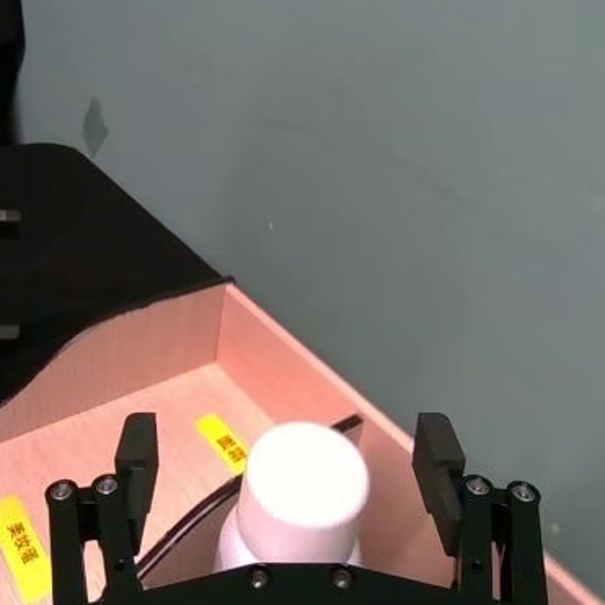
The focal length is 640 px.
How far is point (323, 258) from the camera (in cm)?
49.9
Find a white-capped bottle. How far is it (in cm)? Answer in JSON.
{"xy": [302, 490], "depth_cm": 17.4}
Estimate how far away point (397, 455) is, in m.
0.268
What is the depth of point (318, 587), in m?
0.109
